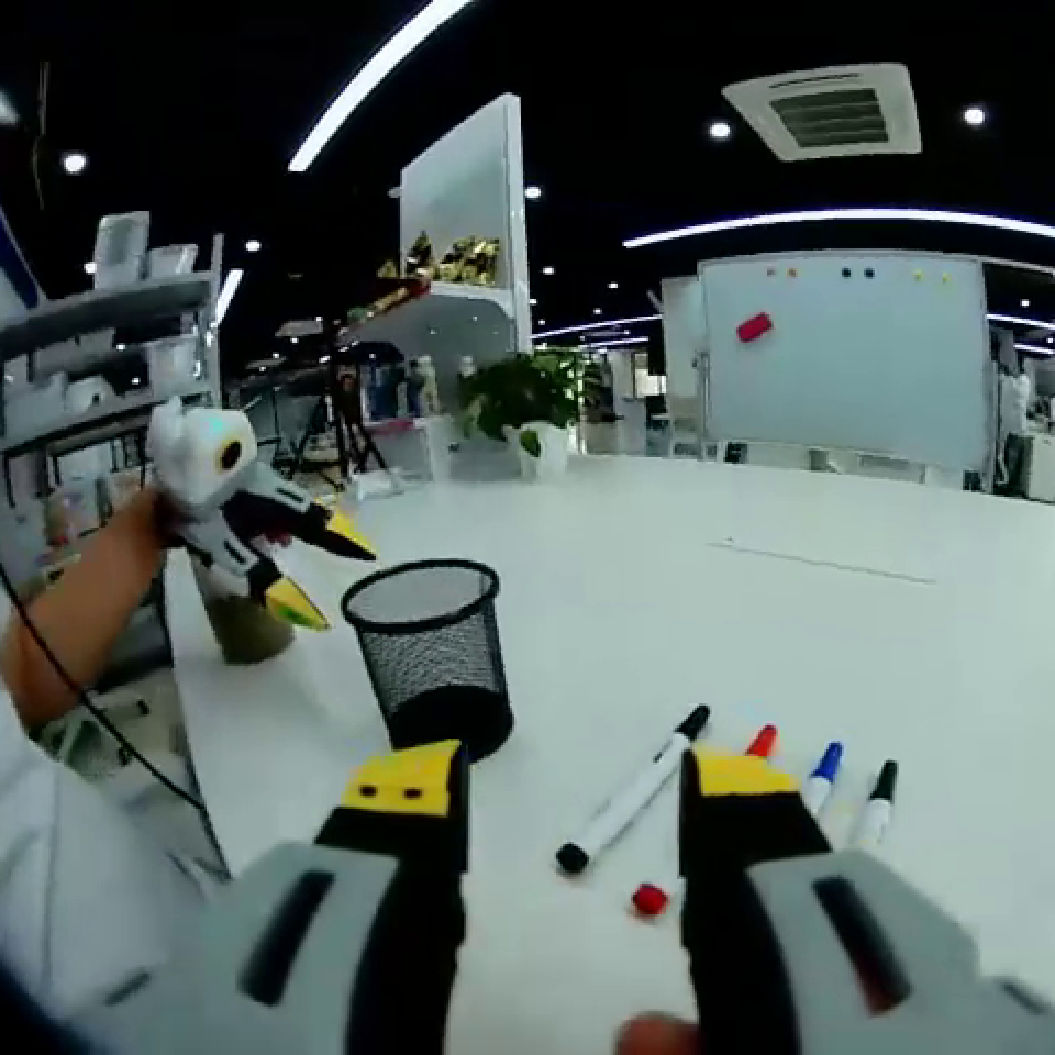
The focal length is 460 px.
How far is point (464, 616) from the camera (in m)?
0.212
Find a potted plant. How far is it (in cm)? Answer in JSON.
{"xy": [519, 396], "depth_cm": 100.9}
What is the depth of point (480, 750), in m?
0.238
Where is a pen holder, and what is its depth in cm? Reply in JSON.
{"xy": [440, 693], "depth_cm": 21.6}
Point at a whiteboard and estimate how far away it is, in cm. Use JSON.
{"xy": [871, 361], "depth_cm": 103.6}
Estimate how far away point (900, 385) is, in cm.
100.2
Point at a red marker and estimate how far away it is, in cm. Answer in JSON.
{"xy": [651, 900], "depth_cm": 13.6}
